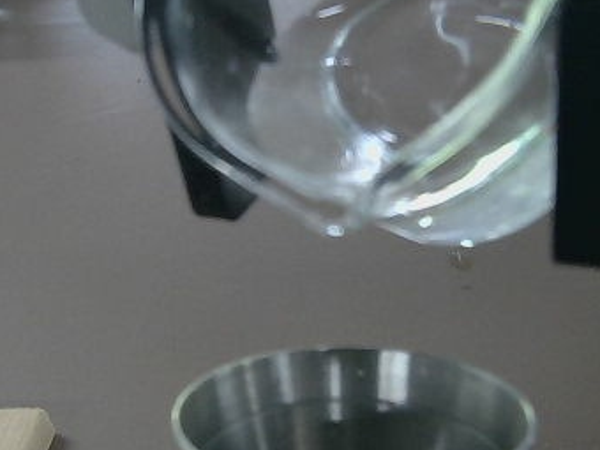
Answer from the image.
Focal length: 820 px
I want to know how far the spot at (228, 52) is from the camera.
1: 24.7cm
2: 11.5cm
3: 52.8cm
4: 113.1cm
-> 2: 11.5cm
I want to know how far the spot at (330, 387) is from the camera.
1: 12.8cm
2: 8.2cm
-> 1: 12.8cm
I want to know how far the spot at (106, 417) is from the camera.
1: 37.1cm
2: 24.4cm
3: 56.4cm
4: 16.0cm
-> 1: 37.1cm
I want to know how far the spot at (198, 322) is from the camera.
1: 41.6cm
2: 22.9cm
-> 1: 41.6cm
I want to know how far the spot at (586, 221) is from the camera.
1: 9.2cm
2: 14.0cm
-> 1: 9.2cm
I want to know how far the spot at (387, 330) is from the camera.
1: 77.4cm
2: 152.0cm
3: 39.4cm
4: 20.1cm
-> 3: 39.4cm
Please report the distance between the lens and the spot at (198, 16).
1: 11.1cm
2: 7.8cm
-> 1: 11.1cm
